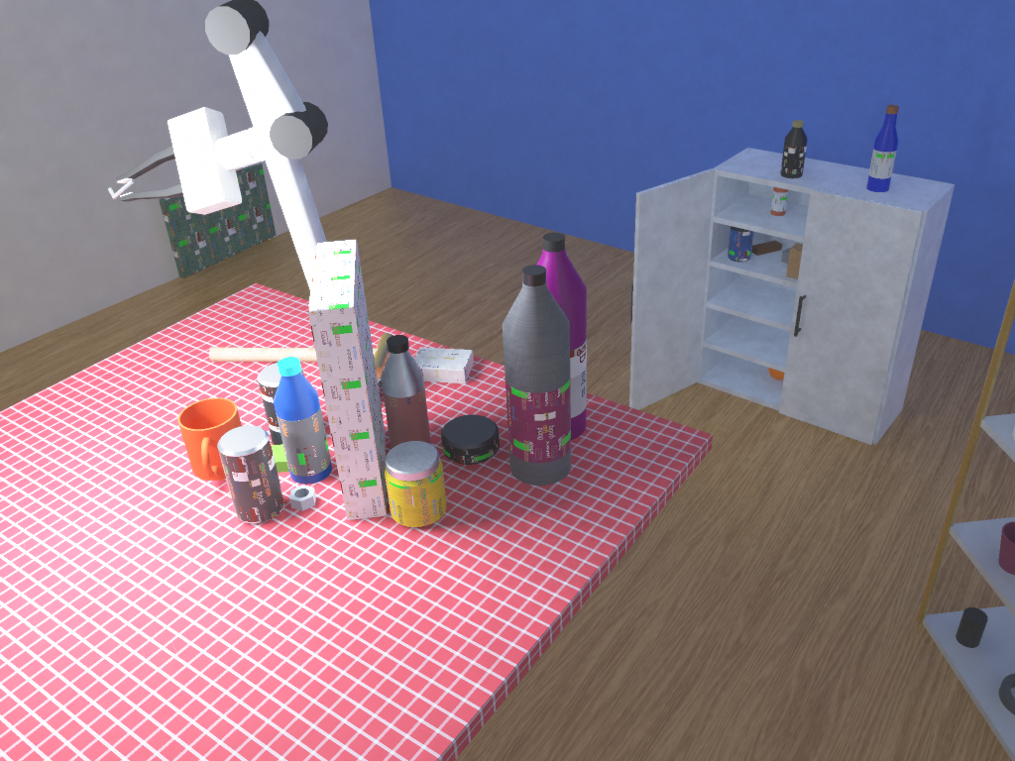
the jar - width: 0.07 m.
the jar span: 0.11 m.
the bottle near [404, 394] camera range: 1.24 m.
